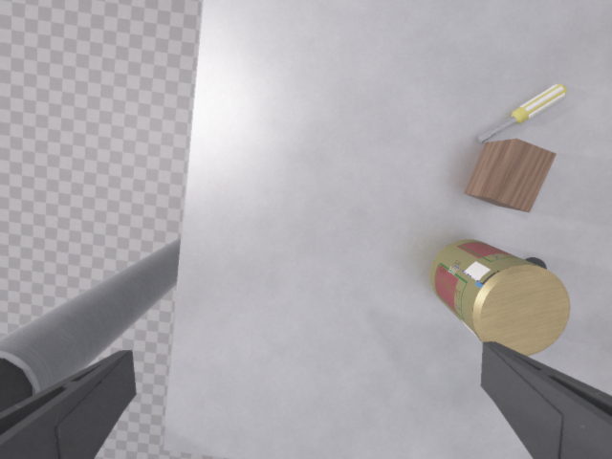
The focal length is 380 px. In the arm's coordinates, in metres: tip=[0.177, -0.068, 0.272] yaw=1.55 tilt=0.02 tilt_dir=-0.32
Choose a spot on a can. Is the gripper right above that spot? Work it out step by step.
Can: at (501, 295)
Going straight down, the gripper lands at: (306, 226)
Error right in the image ≈ 0.144 m
Error up in the image ≈ -0.038 m
Image right, in the arm's axes = (cos(yaw), sin(yaw)) = (cos(1.55), sin(1.55)) = (0.021, 1.000)
Image up, in the arm's axes = (-sin(yaw), cos(yaw)) = (-1.000, 0.021)
Move = error right * image right + error up * image up = 0.144 * (0.021, 1.000) + (-0.038) * (-1.000, 0.021) = (0.041, 0.143) m
Goal = tip + move = (0.177, -0.068) + (0.041, 0.143) = (0.218, 0.075) m
Distance to move = sqrt(0.041^2 + 0.143^2) = 0.149 m
Lined up (within 0.02 m)? 0.149 >= 0.02, so no
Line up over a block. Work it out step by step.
Block: at (510, 174)
Going straight down, the gripper lands at: (306, 226)
Error right in the image ≈ 0.173 m
Error up in the image ≈ 0.050 m
Image right, in the arm's axes = (cos(yaw), sin(yaw)) = (cos(1.55), sin(1.55)) = (0.021, 1.000)
Image up, in the arm's axes = (-sin(yaw), cos(yaw)) = (-1.000, 0.021)
Move = error right * image right + error up * image up = 0.173 * (0.021, 1.000) + 0.050 * (-1.000, 0.021) = (-0.046, 0.174) m
Goal = tip + move = (0.177, -0.068) + (-0.046, 0.174) = (0.131, 0.106) m
Distance to move = sqrt((-0.046)^2 + 0.174^2) = 0.180 m
Lined up already (within 0.02 m)? 0.180 >= 0.02, so no
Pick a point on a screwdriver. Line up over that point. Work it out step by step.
Screwdriver: at (529, 109)
Going straight down, the gripper lands at: (306, 226)
Error right in the image ≈ 0.210 m
Error up in the image ≈ 0.107 m
Image right, in the arm's axes = (cos(yaw), sin(yaw)) = (cos(1.55), sin(1.55)) = (0.021, 1.000)
Image up, in the arm's axes = (-sin(yaw), cos(yaw)) = (-1.000, 0.021)
Move = error right * image right + error up * image up = 0.210 * (0.021, 1.000) + 0.107 * (-1.000, 0.021) = (-0.103, 0.212) m
Goal = tip + move = (0.177, -0.068) + (-0.103, 0.212) = (0.074, 0.144) m
Distance to move = sqrt((-0.103)^2 + 0.212^2) = 0.236 m
Lined up already (within 0.02 m)? 0.236 >= 0.02, so no
